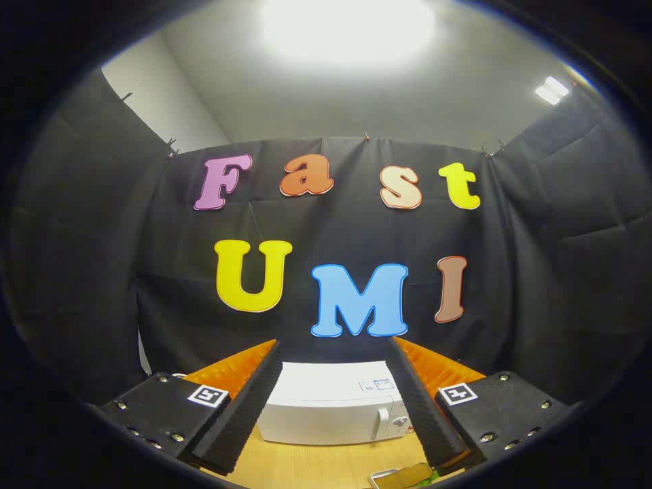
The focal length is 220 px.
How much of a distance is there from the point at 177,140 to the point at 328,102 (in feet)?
4.958

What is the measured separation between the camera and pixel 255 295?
2.497 feet

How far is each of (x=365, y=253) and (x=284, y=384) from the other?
1.859 ft

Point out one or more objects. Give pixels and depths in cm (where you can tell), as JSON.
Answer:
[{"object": "wooden table", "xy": [316, 465]}, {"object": "small white dish", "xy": [377, 475]}, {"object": "bright ceiling light", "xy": [346, 27]}, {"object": "white microwave", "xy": [330, 404], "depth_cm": 39.1}, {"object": "round knob", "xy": [399, 422]}]

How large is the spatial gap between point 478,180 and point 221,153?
4.307 ft

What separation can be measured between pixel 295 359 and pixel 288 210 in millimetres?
652

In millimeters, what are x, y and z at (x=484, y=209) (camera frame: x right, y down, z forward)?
(725, -195, 827)

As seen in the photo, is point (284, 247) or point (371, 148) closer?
point (284, 247)

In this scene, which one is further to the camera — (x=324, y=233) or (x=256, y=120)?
(x=256, y=120)

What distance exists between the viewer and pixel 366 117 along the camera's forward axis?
1979mm

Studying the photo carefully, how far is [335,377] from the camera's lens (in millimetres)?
543

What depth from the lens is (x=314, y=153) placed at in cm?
96.2

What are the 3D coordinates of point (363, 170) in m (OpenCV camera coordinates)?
(0.158, -0.374, 0.914)

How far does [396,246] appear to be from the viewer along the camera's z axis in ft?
2.609

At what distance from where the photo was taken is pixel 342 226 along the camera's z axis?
82.8cm

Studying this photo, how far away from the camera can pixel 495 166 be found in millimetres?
885

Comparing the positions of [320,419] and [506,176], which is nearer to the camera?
[320,419]

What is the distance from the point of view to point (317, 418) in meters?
0.357
